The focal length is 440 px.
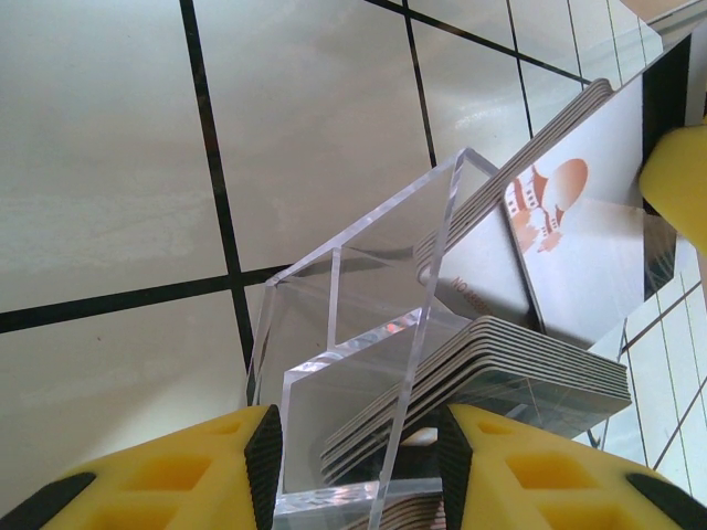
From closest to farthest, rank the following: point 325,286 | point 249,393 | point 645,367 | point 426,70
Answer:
point 249,393 < point 325,286 < point 426,70 < point 645,367

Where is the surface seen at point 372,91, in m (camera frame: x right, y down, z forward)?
(0.008, -0.067, 0.166)

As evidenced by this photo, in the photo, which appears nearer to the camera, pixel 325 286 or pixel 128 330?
pixel 128 330

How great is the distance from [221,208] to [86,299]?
4.1cm

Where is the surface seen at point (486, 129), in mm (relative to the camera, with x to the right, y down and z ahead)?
(68, -69, 219)

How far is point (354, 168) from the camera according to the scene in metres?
0.155

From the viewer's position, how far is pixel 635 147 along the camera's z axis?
98 millimetres

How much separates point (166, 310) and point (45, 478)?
4.1 centimetres

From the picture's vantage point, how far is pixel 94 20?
0.338 ft

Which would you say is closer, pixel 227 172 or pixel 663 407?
pixel 227 172

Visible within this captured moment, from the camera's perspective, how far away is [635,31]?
43.9 centimetres

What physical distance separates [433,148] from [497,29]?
4.13 inches

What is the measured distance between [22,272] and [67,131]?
0.033m

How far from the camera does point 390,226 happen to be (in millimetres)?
164

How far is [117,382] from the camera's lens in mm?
99

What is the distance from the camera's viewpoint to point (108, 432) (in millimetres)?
96

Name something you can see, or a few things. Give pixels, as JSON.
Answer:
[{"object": "credit cards", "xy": [519, 377]}, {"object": "clear tray", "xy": [333, 287]}]

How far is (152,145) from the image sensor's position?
0.109m
